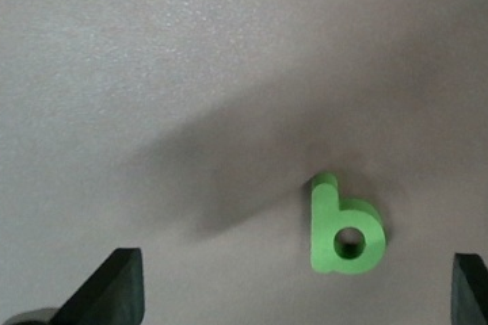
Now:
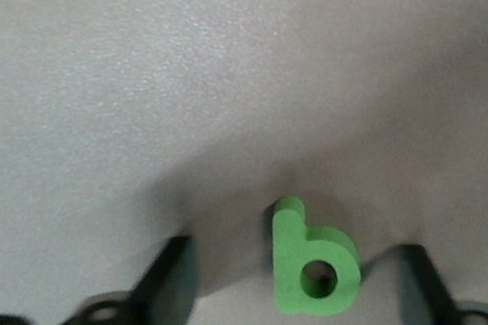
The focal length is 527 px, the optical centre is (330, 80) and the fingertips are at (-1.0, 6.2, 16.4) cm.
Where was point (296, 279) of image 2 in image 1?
[330, 243]
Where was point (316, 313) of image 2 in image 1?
[347, 272]
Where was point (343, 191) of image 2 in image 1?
[367, 159]
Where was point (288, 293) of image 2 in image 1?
[322, 255]
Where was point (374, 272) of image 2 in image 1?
[398, 235]
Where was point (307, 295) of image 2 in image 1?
[339, 257]
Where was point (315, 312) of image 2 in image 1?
[346, 271]
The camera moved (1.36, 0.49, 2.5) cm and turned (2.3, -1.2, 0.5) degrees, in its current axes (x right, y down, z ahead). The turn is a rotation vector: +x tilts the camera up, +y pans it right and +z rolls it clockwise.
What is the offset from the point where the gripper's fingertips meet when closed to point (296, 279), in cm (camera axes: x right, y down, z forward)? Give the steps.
Match in image 1: (330, 243)
Lens distortion: small
Corrected for the turn = (330, 243) rotated by (-2.3, 1.2, -0.5) degrees = (343, 266)
Disparity in x = 343 - 296 = 47 px
Pixels from centre = 343 - 330 = 13 px
Depth = (focal length * move right - pixels from centre * move ahead) / disparity = (527 * 1.36 - 13 * 2.5) / 47 = (716.72 - 32.5) / 47 = 684.22 / 47 = 14.6 cm
Right of the camera = (x - centre x) * depth / focal length = (296 - 330) * 14.6 / 527 = -0.9 cm
Down from the camera = (y - centre y) * depth / focal length = (279 - 80) * 14.6 / 527 = 5.5 cm
From the fingertips = (right, down, depth) - fingertips = (-0.9, 5.5, 14.6) - (-1.0, 6.2, 16.4) = (0.1, -0.7, -1.8) cm
Between the fingers? yes
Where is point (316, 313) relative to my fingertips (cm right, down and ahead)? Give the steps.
Match in image 1: (347, 272)
Lens distortion: small
Corrected for the turn = (347, 272) rotated by (-2.3, 1.2, -0.5) degrees = (360, 296)
Disparity in x = 360 - 316 = 44 px
Pixels from centre = 360 - 330 = 30 px
Depth = (focal length * move right - pixels from centre * move ahead) / disparity = (527 * 1.36 - 30 * 2.5) / 44 = (716.72 - 75) / 44 = 641.72 / 44 = 14.6 cm
Right of the camera = (x - centre x) * depth / focal length = (316 - 330) * 14.6 / 527 = -0.4 cm
Down from the camera = (y - centre y) * depth / focal length = (313 - 80) * 14.6 / 527 = 6.5 cm
From the fingertips = (right, down, depth) - fingertips = (-0.4, 6.5, 14.6) - (-1.0, 6.2, 16.4) = (0.6, 0.3, -1.8) cm
Between the fingers? yes
